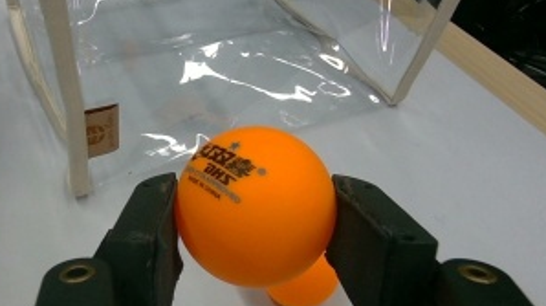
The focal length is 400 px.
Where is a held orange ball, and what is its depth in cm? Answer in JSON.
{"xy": [255, 204], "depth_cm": 7.0}
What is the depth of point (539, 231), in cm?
25.0
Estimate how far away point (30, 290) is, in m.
0.195
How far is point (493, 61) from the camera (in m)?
0.405
